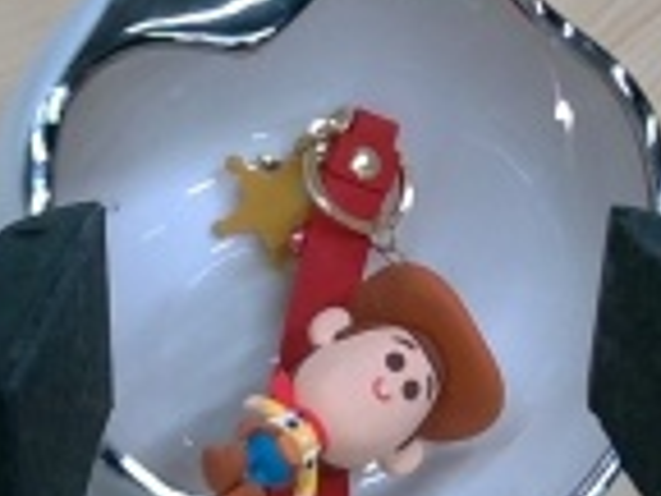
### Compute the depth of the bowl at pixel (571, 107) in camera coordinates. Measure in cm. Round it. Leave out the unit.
21

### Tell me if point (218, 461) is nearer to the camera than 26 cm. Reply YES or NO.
YES

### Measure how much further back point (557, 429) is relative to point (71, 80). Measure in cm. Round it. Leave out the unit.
5

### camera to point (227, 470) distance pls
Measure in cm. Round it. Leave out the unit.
19

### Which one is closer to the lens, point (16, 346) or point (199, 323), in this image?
point (16, 346)

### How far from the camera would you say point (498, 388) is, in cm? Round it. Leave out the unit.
21

